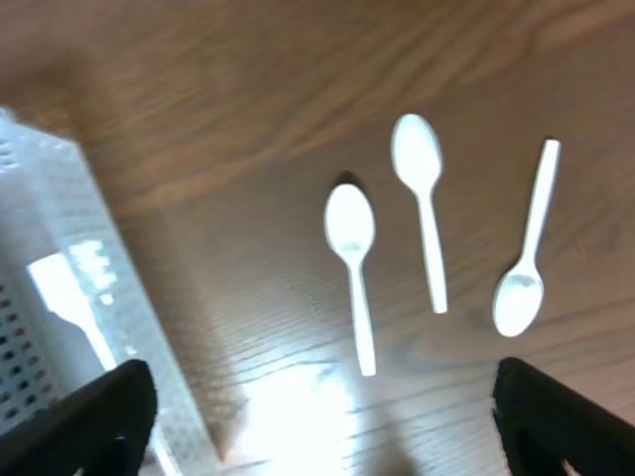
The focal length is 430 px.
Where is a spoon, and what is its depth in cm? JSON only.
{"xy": [519, 298], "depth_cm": 36.3}
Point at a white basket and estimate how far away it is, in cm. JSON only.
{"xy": [0, 206], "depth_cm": 36.4}
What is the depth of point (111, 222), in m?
0.364
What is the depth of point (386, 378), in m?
0.376
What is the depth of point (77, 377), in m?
0.376
